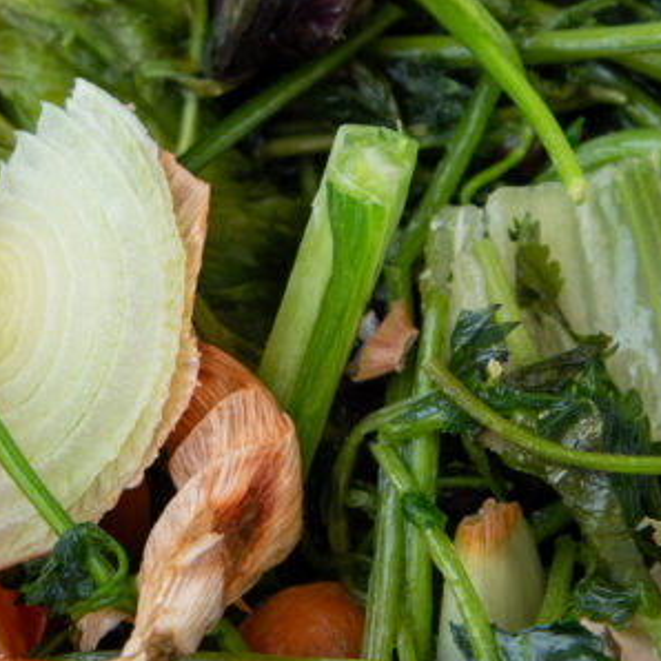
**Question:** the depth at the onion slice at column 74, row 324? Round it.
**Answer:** 0.33 metres

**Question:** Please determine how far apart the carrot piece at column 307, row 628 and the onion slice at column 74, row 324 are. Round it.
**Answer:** 0.05 metres

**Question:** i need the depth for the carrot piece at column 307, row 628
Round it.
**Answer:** 0.33 metres

